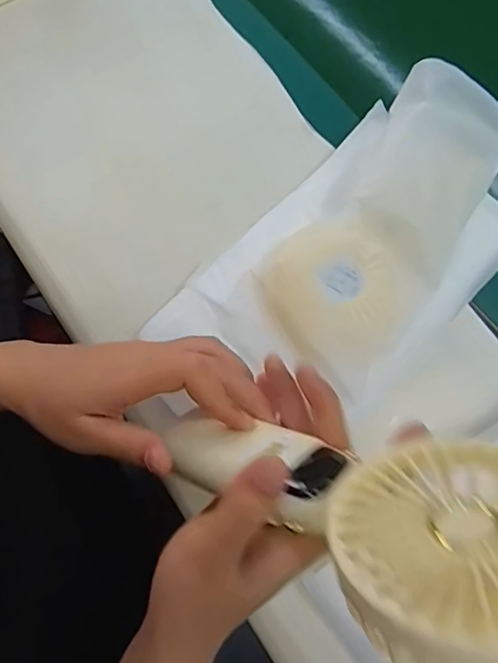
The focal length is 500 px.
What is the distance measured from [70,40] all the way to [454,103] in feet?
1.117

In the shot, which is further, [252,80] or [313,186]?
[252,80]

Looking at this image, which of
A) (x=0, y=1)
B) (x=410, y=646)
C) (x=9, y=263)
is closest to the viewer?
(x=410, y=646)

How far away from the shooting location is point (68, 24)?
1.422 ft

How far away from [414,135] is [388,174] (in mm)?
31

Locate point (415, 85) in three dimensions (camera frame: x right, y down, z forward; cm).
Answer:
(11.7, -17.5, 35.0)

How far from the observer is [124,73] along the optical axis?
450 mm

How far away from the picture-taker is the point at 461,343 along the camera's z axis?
38.9cm

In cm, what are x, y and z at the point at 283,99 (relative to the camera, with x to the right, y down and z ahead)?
(3.2, -21.5, 44.8)

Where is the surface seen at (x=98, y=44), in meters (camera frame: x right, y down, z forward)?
(-0.141, -0.271, 0.439)

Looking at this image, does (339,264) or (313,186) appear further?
(313,186)

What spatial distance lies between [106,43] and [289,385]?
14.93 inches

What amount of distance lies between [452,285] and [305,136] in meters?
0.186

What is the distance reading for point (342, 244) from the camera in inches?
13.42

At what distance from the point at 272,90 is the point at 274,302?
22.4 centimetres

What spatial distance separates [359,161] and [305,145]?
0.095 m

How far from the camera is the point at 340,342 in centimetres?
33.9

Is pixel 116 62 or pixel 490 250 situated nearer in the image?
pixel 490 250

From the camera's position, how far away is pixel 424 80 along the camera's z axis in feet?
1.132

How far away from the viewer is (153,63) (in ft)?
1.473

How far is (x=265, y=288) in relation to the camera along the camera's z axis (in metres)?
0.350

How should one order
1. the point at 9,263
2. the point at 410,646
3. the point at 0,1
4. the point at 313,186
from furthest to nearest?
1. the point at 9,263
2. the point at 0,1
3. the point at 313,186
4. the point at 410,646

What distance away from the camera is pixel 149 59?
1.469 ft
